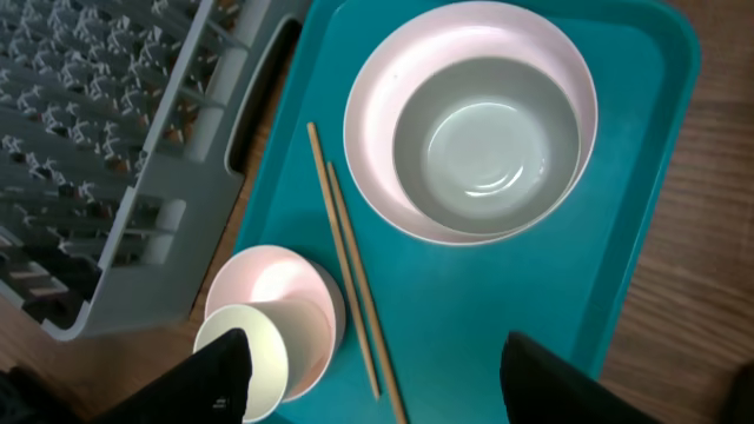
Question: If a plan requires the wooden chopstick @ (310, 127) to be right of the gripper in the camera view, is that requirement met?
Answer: No

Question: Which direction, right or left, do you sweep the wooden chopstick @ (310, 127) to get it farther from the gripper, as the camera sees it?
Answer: Left

